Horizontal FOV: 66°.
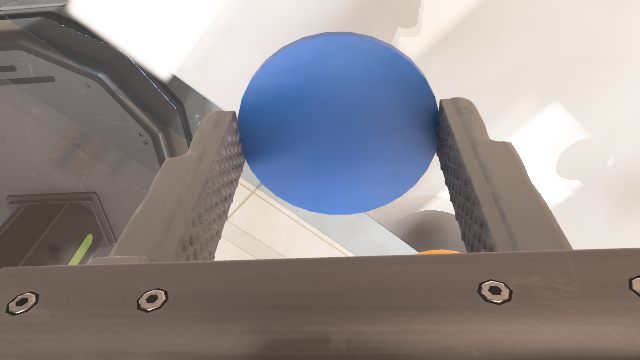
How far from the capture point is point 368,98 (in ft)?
0.499

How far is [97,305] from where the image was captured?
0.074m

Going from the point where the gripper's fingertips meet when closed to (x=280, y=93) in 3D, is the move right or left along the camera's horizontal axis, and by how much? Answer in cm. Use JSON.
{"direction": "left", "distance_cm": 1.8}

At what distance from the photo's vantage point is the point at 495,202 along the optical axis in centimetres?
10.8

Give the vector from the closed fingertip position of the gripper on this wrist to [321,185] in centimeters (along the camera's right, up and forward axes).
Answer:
(-0.5, -1.8, 0.8)

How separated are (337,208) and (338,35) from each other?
63 mm

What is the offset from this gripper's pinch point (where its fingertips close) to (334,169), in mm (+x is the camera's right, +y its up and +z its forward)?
(-1, -13, 4)

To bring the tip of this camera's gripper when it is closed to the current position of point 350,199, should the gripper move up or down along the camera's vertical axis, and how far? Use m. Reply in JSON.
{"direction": "down", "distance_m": 0.023}

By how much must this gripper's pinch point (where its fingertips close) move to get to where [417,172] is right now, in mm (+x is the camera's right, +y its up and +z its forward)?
(27, -14, 4)

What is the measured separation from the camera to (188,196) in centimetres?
12.0

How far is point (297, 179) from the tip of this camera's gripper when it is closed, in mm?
22

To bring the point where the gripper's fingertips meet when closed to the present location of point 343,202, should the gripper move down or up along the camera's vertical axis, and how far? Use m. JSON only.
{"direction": "down", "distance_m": 0.024}

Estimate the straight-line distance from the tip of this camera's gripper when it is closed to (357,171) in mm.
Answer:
16

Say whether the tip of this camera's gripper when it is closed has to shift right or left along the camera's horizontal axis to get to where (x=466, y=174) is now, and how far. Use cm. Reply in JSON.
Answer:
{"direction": "right", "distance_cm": 3.0}

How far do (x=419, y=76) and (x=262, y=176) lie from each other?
2.47 inches

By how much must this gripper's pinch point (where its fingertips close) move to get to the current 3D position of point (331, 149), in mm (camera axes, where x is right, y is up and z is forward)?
(-2, -6, 0)

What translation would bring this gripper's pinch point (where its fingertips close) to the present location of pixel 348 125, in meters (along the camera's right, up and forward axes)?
(0.003, 0.001, -0.005)

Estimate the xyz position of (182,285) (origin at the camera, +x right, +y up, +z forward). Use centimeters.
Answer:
(-2.1, -1.6, 7.6)

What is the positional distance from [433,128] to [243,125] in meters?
0.061

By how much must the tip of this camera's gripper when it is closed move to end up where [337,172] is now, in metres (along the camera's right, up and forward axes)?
(0.000, -0.014, 0.005)
